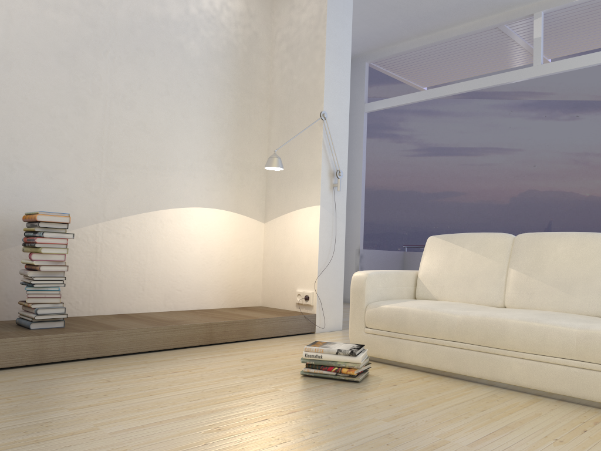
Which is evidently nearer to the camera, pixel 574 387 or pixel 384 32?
pixel 574 387

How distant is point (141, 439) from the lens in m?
1.79

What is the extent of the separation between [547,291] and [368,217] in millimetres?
7689

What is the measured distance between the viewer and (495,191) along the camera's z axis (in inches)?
417

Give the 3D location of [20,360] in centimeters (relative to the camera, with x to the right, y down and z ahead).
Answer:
(-149, 72, 276)

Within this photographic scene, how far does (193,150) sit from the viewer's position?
4390 mm

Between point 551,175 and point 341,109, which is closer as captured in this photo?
point 341,109

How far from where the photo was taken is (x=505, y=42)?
673 cm

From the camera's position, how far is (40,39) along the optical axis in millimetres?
3527

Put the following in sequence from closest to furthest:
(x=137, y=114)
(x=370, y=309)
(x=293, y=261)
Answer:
(x=370, y=309) → (x=137, y=114) → (x=293, y=261)

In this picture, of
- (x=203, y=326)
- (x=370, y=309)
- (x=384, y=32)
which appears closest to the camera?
(x=370, y=309)

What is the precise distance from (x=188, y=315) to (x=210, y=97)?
1.89 meters

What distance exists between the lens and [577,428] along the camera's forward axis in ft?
6.88

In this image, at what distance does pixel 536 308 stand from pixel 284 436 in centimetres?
194

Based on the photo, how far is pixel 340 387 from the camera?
262cm

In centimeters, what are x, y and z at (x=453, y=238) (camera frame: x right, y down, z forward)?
(108, 9, 368)

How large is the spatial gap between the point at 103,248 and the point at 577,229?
9620 mm

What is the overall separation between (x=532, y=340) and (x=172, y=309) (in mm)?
2737

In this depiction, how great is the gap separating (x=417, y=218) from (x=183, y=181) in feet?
23.6

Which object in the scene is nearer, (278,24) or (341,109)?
(341,109)

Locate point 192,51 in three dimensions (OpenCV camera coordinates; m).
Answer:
(-0.91, -1.47, 4.40)

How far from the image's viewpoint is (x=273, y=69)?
500cm

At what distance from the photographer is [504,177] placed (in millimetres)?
10595
